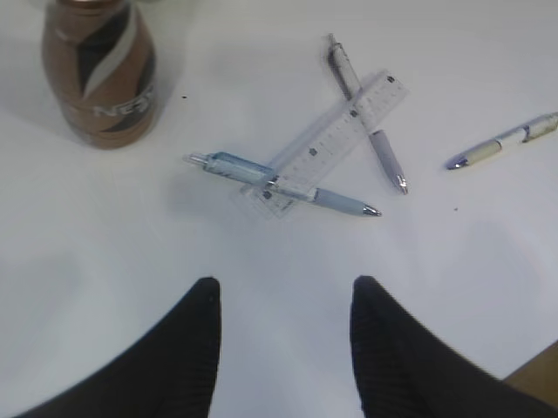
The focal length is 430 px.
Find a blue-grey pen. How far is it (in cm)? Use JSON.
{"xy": [223, 165], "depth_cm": 30.4}
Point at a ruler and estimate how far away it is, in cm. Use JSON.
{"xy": [318, 150], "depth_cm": 32.2}
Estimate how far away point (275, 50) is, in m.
0.350
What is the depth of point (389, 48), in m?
0.381
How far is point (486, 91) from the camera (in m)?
0.397
